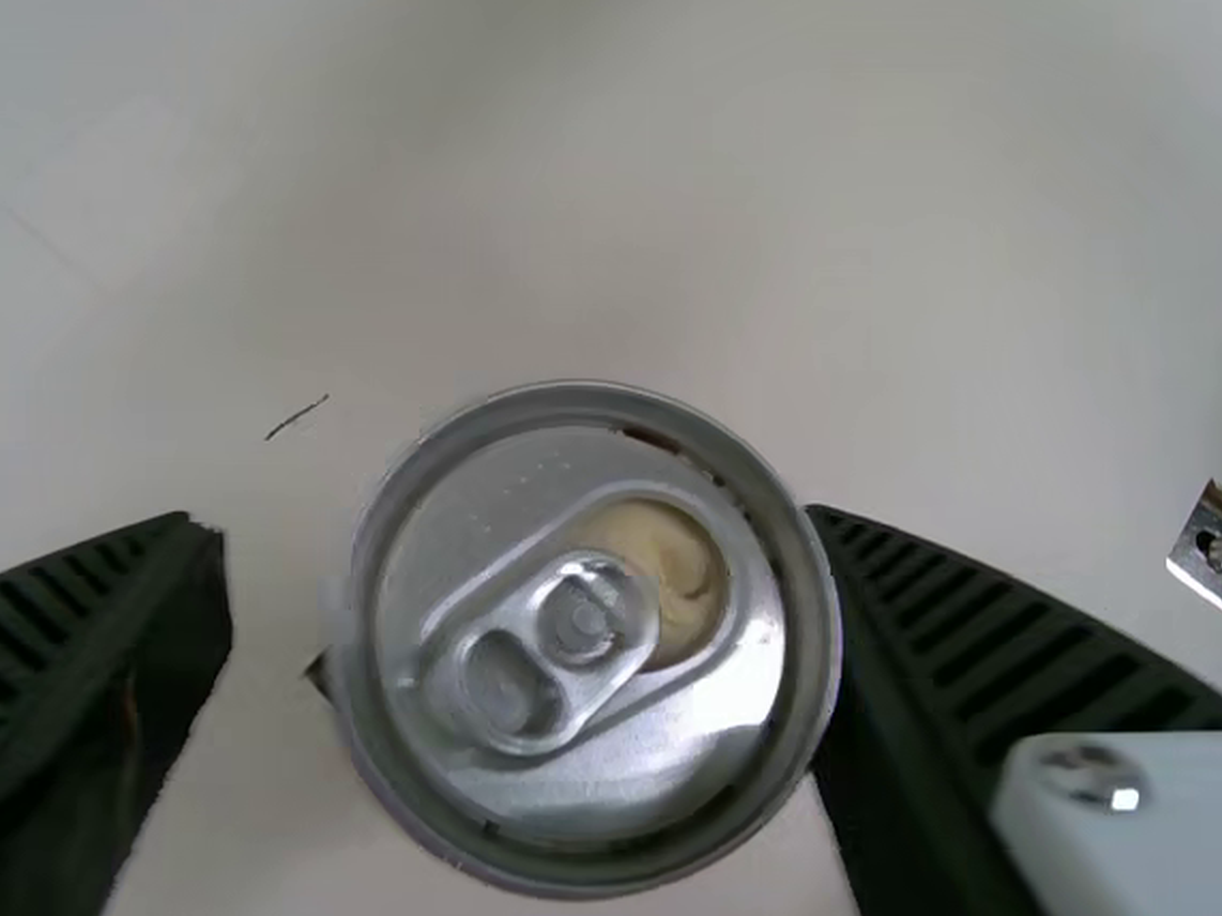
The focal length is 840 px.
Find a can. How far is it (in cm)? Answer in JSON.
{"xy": [583, 660], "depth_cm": 9.1}
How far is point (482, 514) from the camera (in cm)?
9.8
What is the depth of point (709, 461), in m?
0.10
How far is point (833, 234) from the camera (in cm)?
29.1
